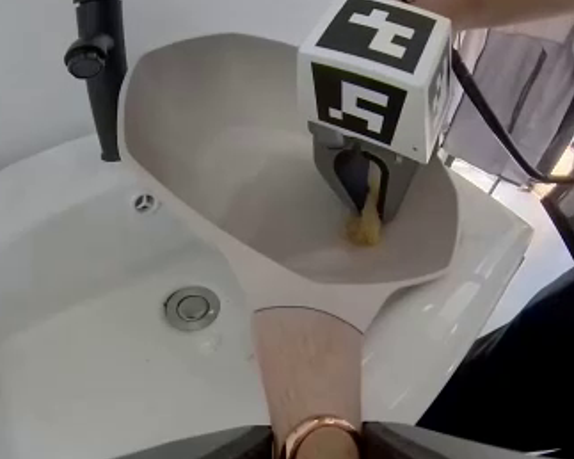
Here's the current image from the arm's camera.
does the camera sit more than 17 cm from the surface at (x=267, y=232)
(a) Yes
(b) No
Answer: a
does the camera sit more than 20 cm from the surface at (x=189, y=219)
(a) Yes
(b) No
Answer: b
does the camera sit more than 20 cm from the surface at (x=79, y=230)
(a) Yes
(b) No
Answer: a
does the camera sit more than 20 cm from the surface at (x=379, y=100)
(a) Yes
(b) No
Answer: b
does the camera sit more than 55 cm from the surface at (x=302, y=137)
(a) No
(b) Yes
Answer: a
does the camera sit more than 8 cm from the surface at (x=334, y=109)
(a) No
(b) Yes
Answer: b
